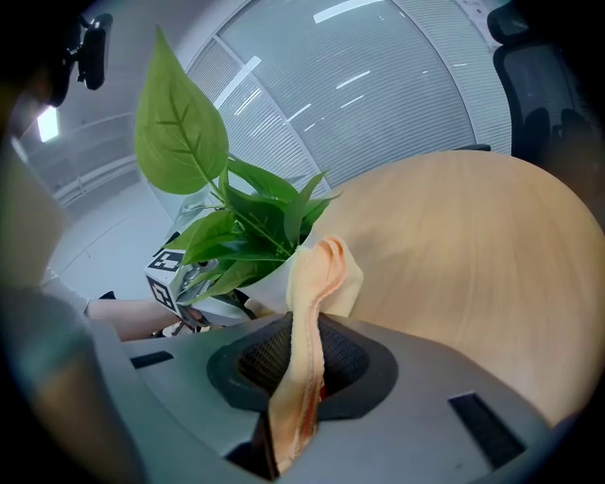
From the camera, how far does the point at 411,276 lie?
140 millimetres

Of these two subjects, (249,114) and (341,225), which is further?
(249,114)

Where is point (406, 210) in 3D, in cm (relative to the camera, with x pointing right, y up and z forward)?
(20.0, 6.2, 24.3)

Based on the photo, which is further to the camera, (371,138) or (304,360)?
(371,138)

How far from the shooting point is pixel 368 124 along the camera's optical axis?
0.66 metres

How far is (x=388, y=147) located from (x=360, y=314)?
3.159 feet

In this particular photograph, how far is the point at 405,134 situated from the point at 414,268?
93.8 centimetres

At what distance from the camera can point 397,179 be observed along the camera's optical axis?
390mm

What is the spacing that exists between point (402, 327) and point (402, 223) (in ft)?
0.59

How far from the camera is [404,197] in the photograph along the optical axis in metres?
0.28

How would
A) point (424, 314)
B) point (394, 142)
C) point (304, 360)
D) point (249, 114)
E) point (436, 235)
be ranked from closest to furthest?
point (304, 360), point (424, 314), point (436, 235), point (394, 142), point (249, 114)

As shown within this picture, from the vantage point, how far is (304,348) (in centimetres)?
8.4

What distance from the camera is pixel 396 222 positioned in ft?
0.76

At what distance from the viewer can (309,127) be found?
0.76m

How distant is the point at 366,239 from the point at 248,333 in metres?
0.24

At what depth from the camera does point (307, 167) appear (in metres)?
0.92

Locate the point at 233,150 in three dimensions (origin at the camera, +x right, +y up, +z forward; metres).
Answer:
(-0.572, 0.734, 0.964)
